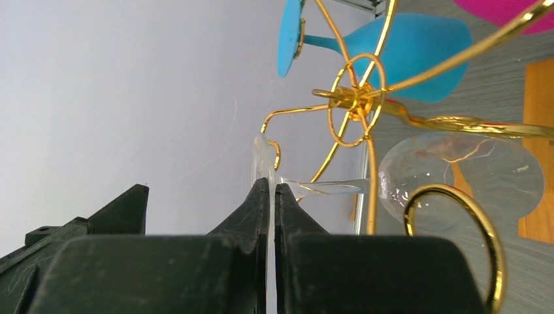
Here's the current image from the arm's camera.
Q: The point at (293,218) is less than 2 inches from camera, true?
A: no
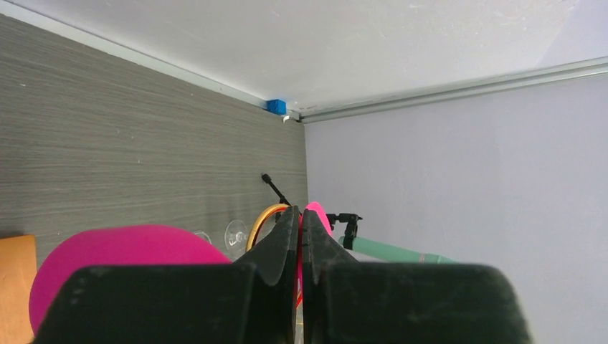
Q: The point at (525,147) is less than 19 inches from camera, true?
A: no
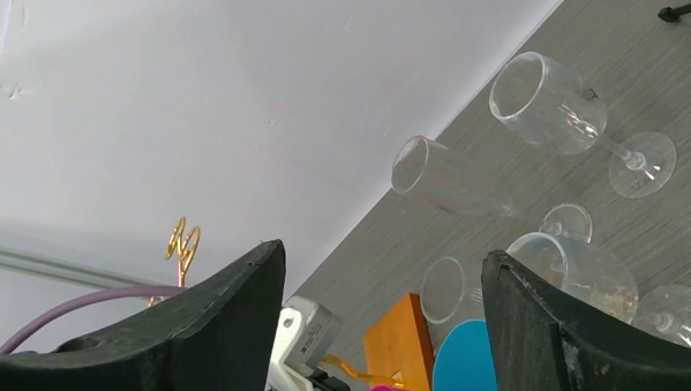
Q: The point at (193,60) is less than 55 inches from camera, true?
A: yes
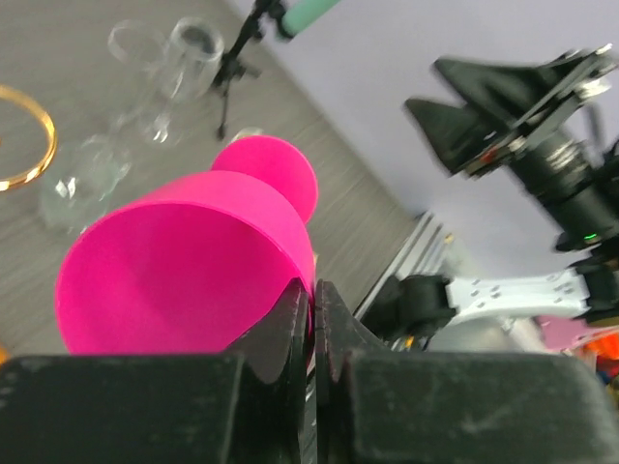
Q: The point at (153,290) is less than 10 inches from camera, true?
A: yes
